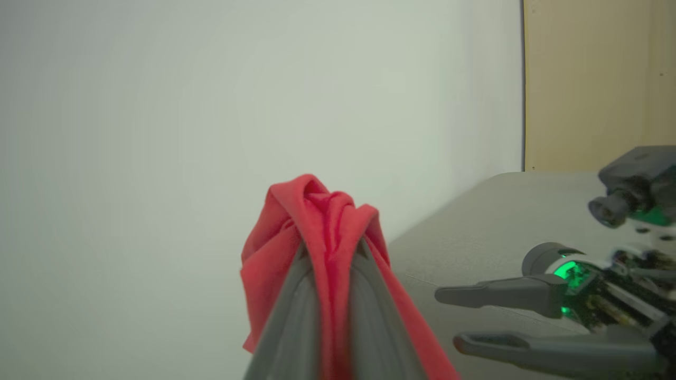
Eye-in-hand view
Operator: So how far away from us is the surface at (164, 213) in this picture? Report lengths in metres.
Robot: It's 0.360 m away.
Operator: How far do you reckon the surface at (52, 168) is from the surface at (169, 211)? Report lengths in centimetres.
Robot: My estimate is 13.6 cm.
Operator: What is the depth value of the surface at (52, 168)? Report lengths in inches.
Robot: Depth: 11.1 in.
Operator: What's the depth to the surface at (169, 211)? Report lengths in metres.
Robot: It's about 0.364 m away.
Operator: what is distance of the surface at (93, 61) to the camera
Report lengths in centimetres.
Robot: Its depth is about 29.6 cm.
